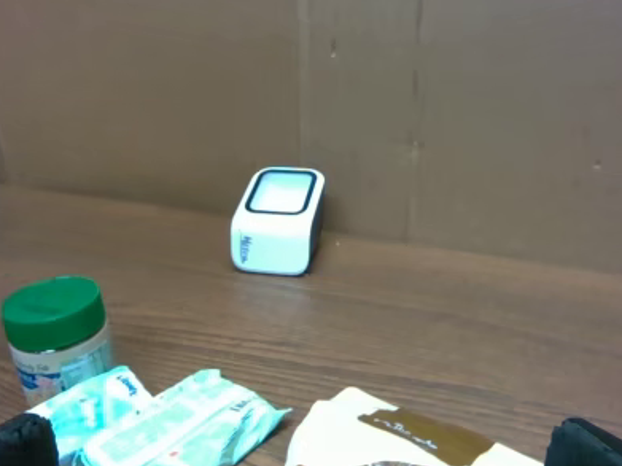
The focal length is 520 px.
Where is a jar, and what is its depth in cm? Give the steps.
Location: (53, 310)
Edge pixels: (43, 282), (75, 384)
Span in pixels = sqrt((75 - 43)^2 + (384 - 282)^2) = 107 px
Real span ≈ 7.8 cm
Depth = focal length * real span / span in pixels = 520 * 7.8 / 107 = 37.9 cm
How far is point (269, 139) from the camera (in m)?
0.682
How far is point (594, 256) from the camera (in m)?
0.564
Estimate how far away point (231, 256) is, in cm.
62.2
